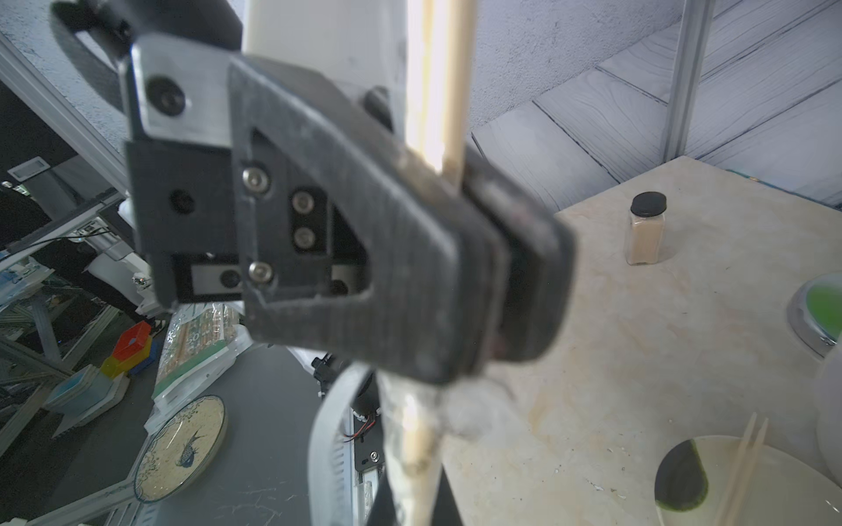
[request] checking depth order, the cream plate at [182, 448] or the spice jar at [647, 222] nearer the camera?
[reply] spice jar
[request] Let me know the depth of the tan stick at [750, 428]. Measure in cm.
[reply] 31.0
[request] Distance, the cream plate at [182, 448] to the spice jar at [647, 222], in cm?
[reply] 86.7
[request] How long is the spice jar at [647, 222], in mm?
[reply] 108
